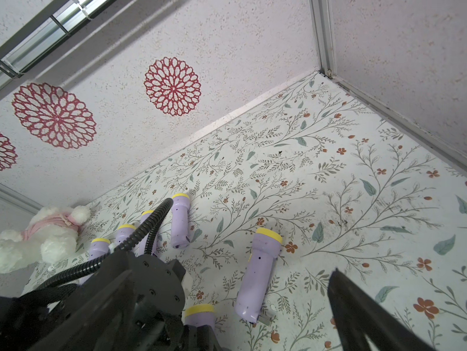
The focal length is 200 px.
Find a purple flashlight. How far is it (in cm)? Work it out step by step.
Location: (267, 240)
Endpoints: (245, 272), (269, 278)
Apparent span = √((269 − 245)² + (278 − 272)²) = 25 px
Real span ≈ 3.6 cm
Distance = focal length × real span ÷ apparent span = 200 × 3.6 ÷ 25 = 28.8 cm
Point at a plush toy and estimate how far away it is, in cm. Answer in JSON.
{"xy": [45, 243], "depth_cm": 51.3}
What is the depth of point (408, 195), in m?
0.295
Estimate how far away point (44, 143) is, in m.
0.650
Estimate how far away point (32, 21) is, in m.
0.369
